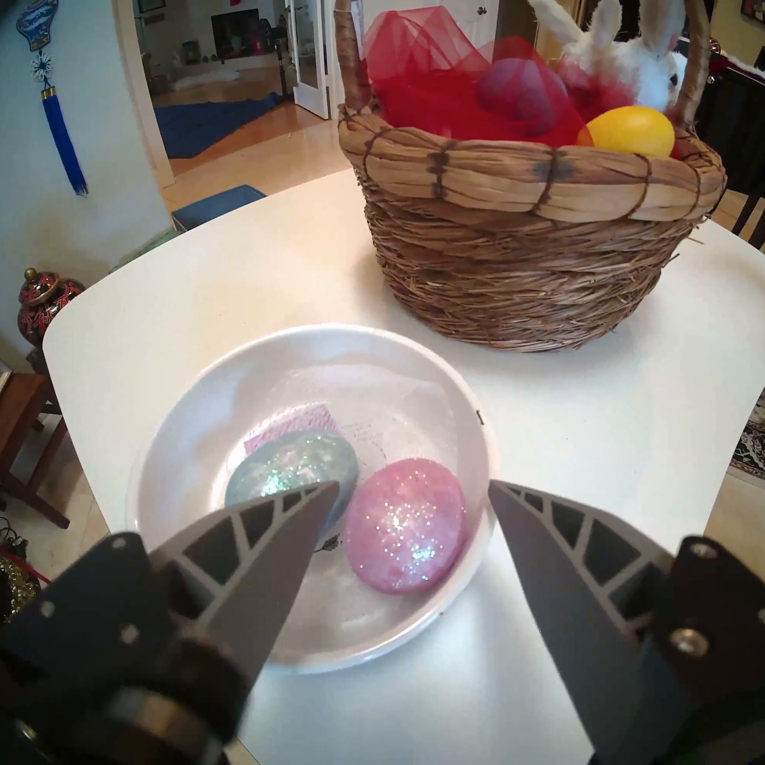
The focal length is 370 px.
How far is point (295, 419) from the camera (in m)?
0.186
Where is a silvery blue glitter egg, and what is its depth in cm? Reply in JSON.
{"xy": [302, 458], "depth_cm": 13.3}
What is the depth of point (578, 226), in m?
0.156
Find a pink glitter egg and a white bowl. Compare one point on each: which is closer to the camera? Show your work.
Pink glitter egg: at (405, 516), depth ≈ 11.6 cm
White bowl: at (391, 394), depth ≈ 18.3 cm
Comparison: 11.6 < 18.3
Closer: pink glitter egg
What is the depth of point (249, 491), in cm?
12.5
